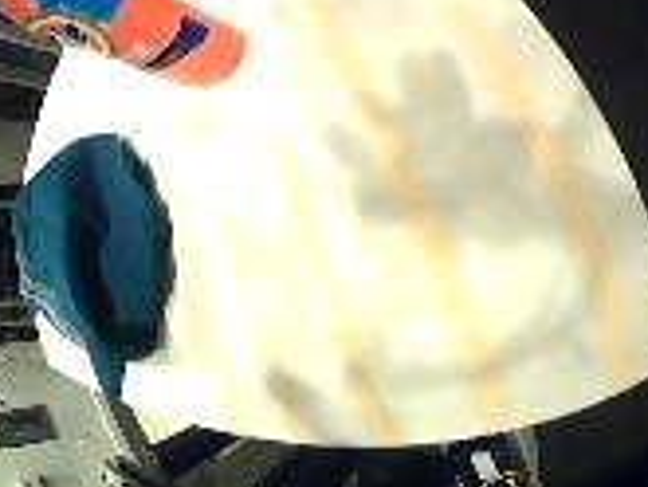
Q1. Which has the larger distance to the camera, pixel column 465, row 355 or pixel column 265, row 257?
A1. pixel column 265, row 257

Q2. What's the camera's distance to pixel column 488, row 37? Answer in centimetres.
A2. 11.1

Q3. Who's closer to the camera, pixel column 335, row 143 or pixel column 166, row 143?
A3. pixel column 335, row 143

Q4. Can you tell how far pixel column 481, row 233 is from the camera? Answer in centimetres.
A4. 13.1

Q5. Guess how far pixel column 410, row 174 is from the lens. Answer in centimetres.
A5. 14.4

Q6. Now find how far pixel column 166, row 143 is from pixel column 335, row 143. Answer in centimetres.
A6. 18.8

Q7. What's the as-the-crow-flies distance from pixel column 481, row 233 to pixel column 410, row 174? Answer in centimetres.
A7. 4.5

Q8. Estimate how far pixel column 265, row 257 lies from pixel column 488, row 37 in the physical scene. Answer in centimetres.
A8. 18.8

